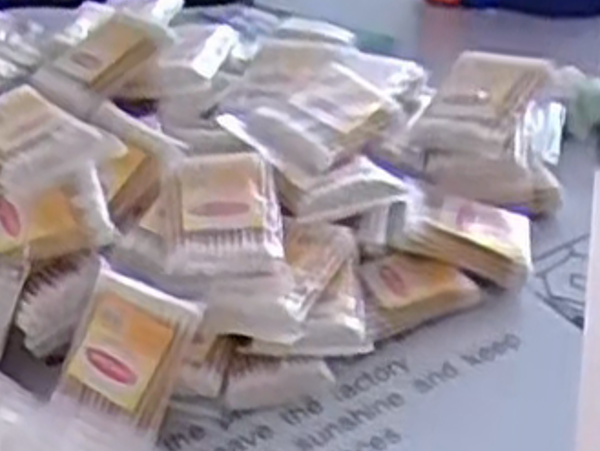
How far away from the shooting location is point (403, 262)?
2.135 feet

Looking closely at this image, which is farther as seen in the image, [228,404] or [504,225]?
[504,225]

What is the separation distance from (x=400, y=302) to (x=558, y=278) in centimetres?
9.2

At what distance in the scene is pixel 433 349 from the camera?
0.627 m

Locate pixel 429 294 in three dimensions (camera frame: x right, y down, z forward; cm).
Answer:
(6.7, 3.6, 64.2)

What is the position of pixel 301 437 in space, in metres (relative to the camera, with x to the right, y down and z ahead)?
(0.001, 0.102, 0.592)

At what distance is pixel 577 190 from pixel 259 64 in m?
0.203

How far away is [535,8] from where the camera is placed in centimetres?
92.0

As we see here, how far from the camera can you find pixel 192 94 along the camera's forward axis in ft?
2.305

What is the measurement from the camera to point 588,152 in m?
0.767

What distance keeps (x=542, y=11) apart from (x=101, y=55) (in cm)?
37.6

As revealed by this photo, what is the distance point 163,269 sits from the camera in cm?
60.3

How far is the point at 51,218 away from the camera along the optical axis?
60.5 centimetres

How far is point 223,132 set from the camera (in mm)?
660

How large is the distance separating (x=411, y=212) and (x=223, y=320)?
124mm

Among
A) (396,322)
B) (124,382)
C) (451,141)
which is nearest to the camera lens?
(124,382)

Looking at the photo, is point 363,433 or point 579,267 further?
point 579,267

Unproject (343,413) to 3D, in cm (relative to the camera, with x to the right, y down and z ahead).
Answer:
(2.1, 9.2, 60.2)

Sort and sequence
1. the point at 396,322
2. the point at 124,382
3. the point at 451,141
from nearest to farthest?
1. the point at 124,382
2. the point at 396,322
3. the point at 451,141

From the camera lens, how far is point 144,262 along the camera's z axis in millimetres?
613

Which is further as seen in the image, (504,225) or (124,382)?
(504,225)

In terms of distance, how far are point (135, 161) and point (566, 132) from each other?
0.282 meters

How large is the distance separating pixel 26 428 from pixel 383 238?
0.212 m
